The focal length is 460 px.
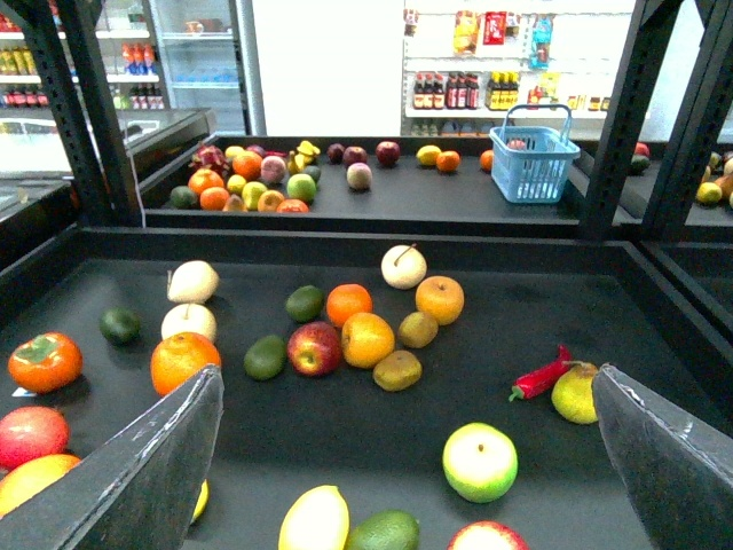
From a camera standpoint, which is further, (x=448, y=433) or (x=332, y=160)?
(x=332, y=160)

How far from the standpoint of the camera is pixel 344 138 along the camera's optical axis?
1.744 metres

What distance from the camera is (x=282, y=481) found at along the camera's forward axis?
544 millimetres

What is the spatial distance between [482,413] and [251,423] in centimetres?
31.8

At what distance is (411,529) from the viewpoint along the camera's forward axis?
17.84 inches

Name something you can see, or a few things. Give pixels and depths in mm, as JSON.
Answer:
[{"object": "red chilli", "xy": [537, 376], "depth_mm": 657}, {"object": "green avocado-like fruit", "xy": [388, 532], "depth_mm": 443}, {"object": "pear", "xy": [576, 391], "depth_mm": 592}, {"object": "lemon", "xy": [315, 517], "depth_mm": 446}, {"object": "red apple", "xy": [313, 350], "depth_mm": 659}, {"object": "green-white apple", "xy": [480, 461], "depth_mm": 497}]

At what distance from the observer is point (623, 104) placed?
2.686ft

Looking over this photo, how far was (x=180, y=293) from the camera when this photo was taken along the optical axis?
2.718ft

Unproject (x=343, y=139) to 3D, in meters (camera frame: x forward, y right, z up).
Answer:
(1.744, -0.090, 0.541)

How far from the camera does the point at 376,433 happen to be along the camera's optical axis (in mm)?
603

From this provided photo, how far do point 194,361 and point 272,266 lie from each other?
39.8cm

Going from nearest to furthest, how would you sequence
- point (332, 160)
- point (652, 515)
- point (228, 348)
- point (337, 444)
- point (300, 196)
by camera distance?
1. point (652, 515)
2. point (337, 444)
3. point (228, 348)
4. point (300, 196)
5. point (332, 160)

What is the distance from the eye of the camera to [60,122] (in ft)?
2.851

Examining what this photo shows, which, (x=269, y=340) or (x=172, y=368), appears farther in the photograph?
(x=269, y=340)

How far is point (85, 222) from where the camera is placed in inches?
39.30

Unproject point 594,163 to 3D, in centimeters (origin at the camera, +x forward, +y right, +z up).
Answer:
(90.7, 45.8, 23.5)

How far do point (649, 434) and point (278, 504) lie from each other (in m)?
0.518

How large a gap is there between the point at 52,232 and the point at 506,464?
958 millimetres
